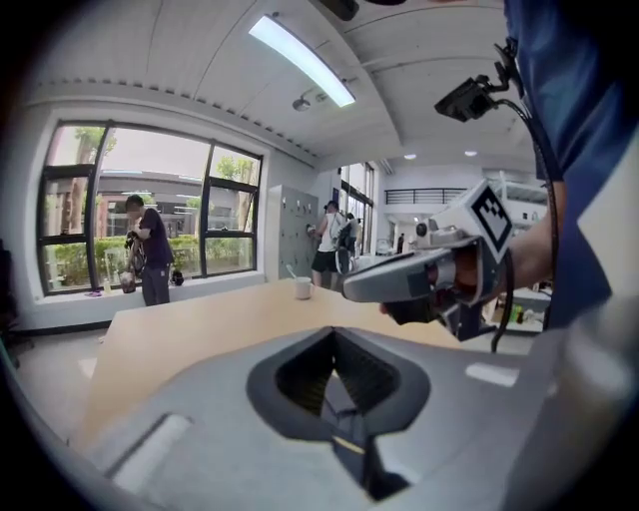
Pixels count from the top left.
Work out how far the surface at (193, 182) is from the camera's viewpoint.

1.63 meters.

what's the real distance the surface at (193, 182) to the surface at (243, 134)

1.05 meters.

1 meter: is the surface at (291, 259) farther than that from the camera? (yes/no)

Yes.

Looking at this photo, is the surface at (317, 326) farther from the camera than the surface at (305, 153)? (yes/no)

No.

How far does the camera sit from the surface at (212, 144)?

1.66 meters.

dist the surface at (240, 217) to the surface at (212, 144)?

1.27 meters.

Give me the range from the camera to the surface at (243, 134).

1.79 meters.

depth from camera for the surface at (240, 217)

2.33 meters.

